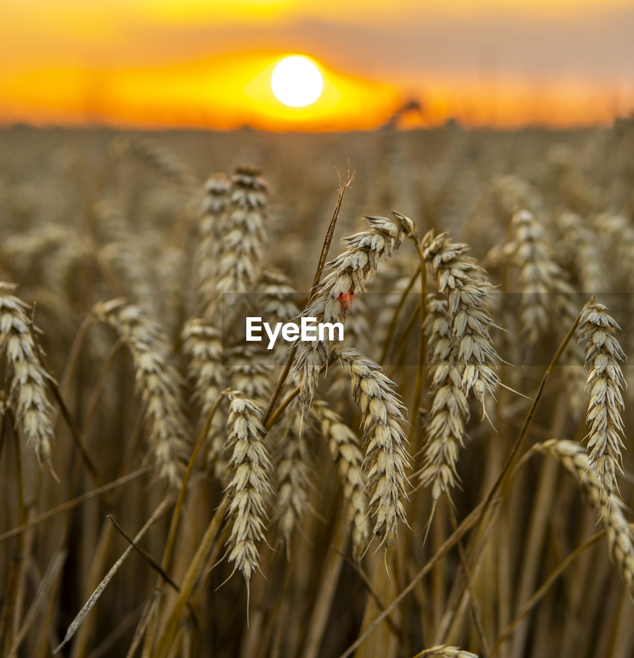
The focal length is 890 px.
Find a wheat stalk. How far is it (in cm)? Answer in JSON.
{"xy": [441, 404], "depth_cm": 39.6}
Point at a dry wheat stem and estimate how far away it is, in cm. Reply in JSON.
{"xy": [310, 295], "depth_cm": 39.2}
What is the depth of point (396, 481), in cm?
36.8
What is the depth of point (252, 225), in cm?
48.0
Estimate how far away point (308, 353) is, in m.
0.36
